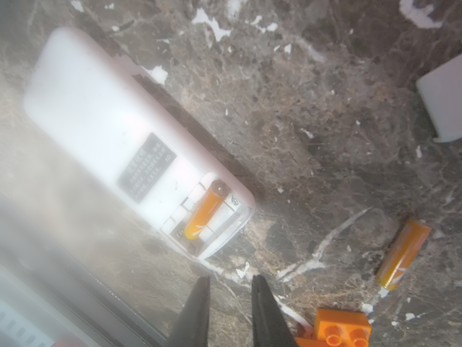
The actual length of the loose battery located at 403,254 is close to 4 centimetres.
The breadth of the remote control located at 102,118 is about 5 centimetres.
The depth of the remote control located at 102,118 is 11 centimetres.
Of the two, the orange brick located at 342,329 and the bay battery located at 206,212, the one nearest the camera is the bay battery.
